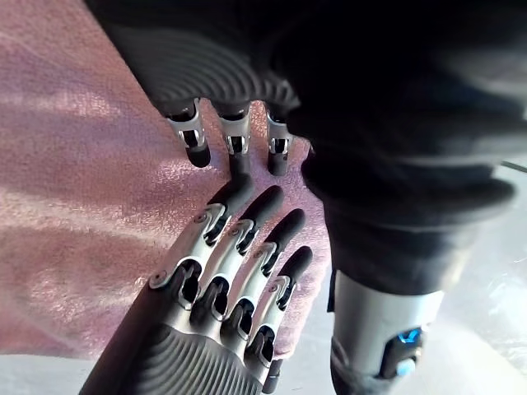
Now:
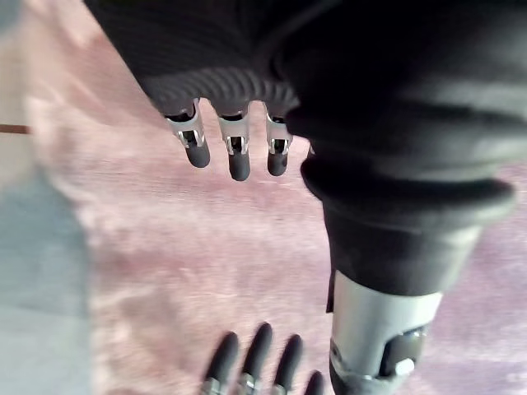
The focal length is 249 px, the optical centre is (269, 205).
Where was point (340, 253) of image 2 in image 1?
on the gripper
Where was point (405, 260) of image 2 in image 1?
on the gripper
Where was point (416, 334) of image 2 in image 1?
on the gripper
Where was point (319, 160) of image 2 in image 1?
on the gripper
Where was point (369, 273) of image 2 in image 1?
on the gripper
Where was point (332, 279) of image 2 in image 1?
on the gripper
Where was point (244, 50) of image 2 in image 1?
on the gripper
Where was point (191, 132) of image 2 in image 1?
on the gripper
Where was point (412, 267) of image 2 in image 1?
on the gripper
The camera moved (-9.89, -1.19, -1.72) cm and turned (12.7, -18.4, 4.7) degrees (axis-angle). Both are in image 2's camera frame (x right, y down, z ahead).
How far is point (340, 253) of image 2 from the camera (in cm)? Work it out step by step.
Same point in image 1: it moves with the camera, so can't triangulate
Depth by eye ≈ 7.4 cm
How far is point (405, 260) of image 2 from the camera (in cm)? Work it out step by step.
Same point in image 1: it moves with the camera, so can't triangulate
Depth by eye ≈ 6.3 cm
